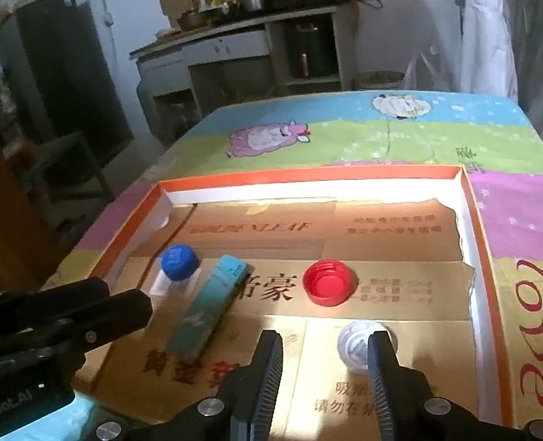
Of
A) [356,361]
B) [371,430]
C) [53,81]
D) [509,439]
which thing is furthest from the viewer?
[53,81]

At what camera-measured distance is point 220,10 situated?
156.1cm

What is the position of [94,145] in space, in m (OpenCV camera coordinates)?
(-1.498, -0.641, 2.606)

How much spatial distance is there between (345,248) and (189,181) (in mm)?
179

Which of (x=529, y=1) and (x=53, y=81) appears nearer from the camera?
(x=529, y=1)

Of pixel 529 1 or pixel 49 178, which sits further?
pixel 49 178

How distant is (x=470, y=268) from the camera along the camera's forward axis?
19.9cm

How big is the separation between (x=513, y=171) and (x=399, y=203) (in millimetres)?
140

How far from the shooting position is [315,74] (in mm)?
1633

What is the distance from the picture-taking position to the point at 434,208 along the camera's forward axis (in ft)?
0.856

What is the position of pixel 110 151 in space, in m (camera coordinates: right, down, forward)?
(-1.405, -0.604, 2.743)

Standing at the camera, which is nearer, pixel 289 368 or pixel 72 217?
pixel 289 368

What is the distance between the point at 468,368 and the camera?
0.511ft

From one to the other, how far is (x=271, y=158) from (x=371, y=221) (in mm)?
178

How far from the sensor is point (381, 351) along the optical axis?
0.321 feet

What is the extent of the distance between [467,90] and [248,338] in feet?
4.640

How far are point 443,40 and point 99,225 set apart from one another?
1.962 metres

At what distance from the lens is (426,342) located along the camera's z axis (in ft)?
0.576

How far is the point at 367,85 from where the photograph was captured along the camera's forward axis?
66.33 inches

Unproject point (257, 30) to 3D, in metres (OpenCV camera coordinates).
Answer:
(-0.096, -0.905, 1.484)

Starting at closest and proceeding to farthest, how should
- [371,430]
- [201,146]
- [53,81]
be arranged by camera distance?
[371,430] → [201,146] → [53,81]

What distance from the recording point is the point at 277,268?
0.813 feet

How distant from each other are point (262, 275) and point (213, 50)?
167.6 centimetres
